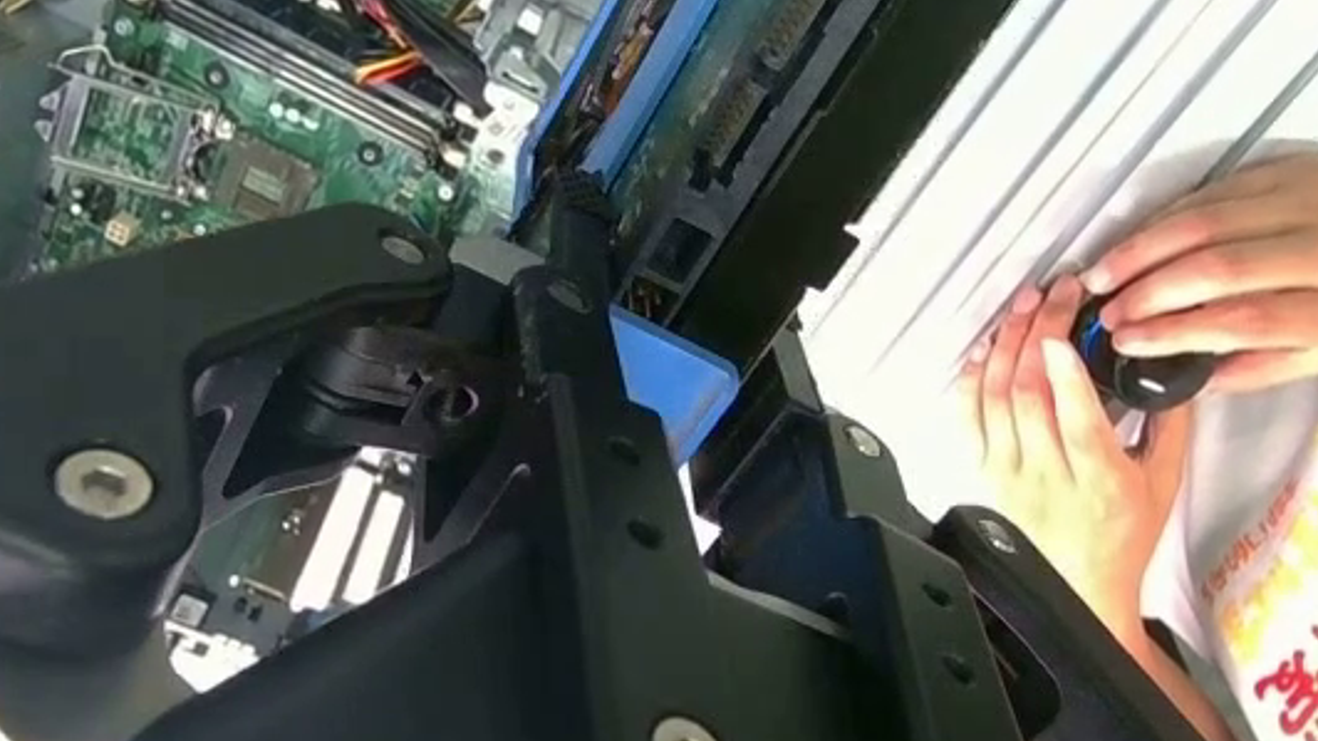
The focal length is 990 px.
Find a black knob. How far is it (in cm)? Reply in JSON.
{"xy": [1148, 385], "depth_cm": 45.6}
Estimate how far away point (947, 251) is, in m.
0.484
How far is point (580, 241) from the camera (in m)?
0.135
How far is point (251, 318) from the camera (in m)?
0.087
